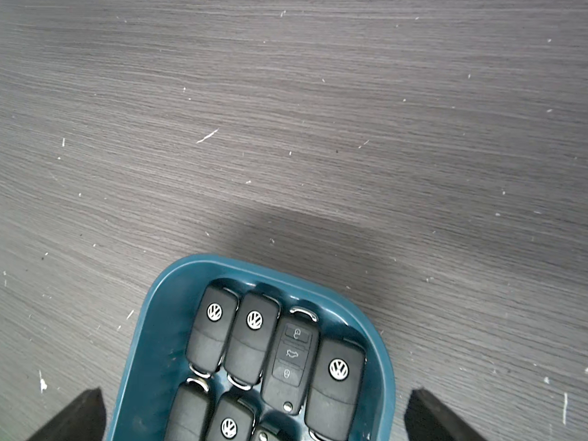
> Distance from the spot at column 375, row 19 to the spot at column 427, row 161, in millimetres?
approx. 121 mm
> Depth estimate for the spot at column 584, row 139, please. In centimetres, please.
approx. 22.0 cm
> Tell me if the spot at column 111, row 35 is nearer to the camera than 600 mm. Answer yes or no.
yes
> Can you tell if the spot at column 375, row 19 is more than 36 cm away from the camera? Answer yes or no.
no
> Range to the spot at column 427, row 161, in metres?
approx. 0.242 m
